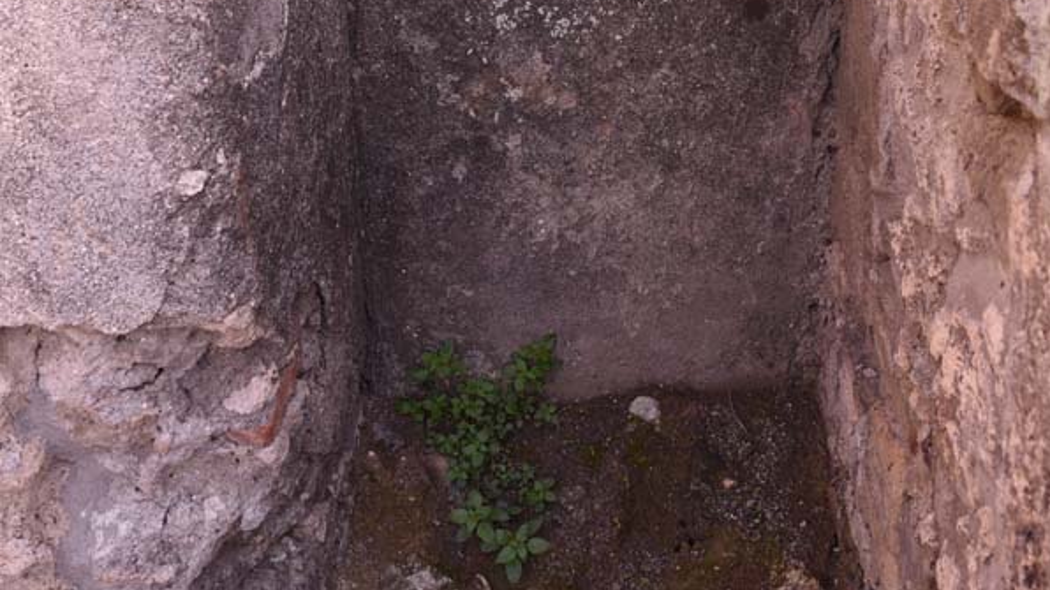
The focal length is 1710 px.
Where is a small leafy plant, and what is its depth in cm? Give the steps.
Position in the image: (485, 446)
Opposite edges: (453, 346), (517, 580)
Size in the image = √((517 − 453)² + (580 − 346)²) = 243 px
Actual size ≈ 28.7 cm
Distance from the camera = focal length × actual size ÷ size in the image = 1710 × 28.7 ÷ 243 = 202.0 cm
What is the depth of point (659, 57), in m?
1.914
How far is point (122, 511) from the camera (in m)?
1.754
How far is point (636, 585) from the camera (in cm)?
195.0
